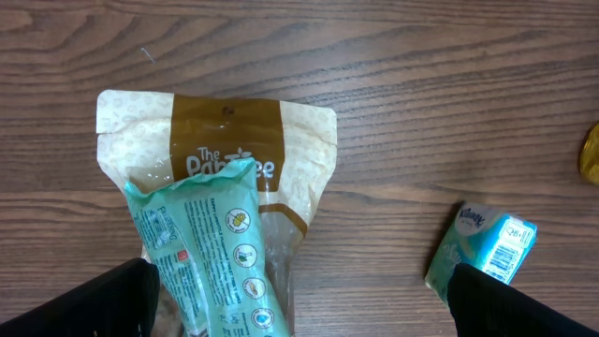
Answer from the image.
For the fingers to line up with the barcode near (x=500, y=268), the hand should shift thirteen centimetres to the right.
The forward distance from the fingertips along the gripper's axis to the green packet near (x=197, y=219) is six centimetres.
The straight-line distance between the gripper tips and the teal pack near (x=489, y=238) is sixteen centimetres.
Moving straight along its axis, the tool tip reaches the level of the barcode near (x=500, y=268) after seven centimetres.
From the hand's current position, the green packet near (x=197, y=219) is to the left.
